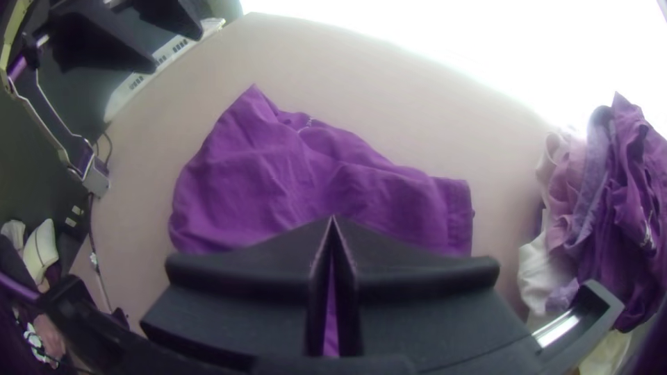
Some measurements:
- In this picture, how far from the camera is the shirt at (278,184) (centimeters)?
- 20 centimeters
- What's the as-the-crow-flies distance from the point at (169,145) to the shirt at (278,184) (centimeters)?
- 33 centimeters
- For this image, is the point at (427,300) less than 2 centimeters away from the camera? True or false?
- false
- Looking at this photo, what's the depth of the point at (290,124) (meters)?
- 0.30 meters
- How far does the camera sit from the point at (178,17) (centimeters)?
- 14 centimeters
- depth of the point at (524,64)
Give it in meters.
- 0.35 meters
